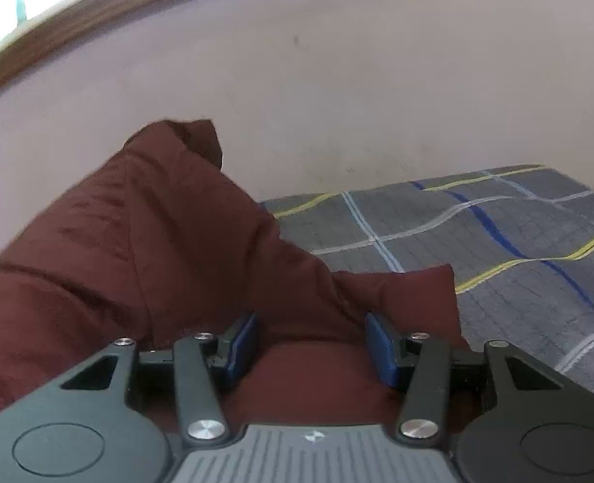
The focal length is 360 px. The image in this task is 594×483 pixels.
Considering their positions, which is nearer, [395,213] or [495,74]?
[395,213]

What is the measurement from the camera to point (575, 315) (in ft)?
0.56

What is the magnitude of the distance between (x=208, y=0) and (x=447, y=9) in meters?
0.35

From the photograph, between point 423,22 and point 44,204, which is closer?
point 423,22

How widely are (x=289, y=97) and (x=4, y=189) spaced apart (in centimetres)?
54.5

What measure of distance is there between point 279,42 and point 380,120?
0.600 ft

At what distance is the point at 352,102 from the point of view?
0.49 meters

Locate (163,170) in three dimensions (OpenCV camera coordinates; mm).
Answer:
(-65, -34, 168)

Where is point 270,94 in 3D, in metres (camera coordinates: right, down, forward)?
(-0.038, -0.204, 0.481)

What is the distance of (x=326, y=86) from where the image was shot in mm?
479

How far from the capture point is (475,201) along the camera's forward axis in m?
0.35

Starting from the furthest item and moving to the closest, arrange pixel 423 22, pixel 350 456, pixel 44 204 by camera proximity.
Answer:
pixel 44 204 → pixel 423 22 → pixel 350 456

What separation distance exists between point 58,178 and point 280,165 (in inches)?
14.79

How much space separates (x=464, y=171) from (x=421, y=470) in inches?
22.08

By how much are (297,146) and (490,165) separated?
31.3cm

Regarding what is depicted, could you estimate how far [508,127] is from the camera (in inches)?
19.90

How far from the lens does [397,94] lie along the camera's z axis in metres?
0.48

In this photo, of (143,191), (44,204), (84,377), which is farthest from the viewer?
(44,204)

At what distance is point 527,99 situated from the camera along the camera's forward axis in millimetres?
487

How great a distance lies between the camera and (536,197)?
0.33 metres

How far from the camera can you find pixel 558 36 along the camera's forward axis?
440mm

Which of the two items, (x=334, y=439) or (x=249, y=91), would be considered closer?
(x=334, y=439)

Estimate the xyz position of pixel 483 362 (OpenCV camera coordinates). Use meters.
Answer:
(0.047, 0.031, 0.081)
